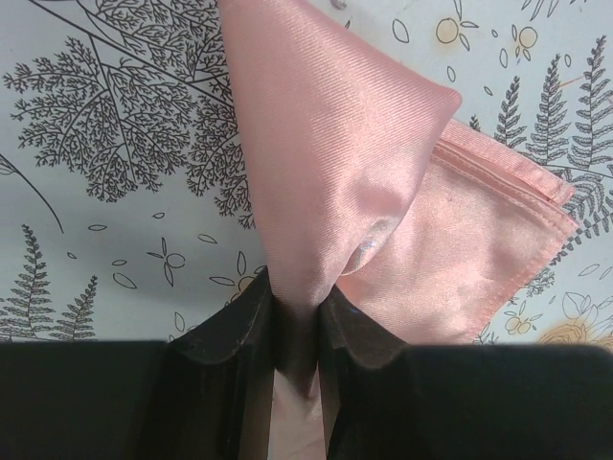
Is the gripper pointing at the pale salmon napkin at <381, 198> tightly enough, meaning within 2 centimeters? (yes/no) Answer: no
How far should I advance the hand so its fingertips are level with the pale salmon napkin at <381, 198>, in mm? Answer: 19
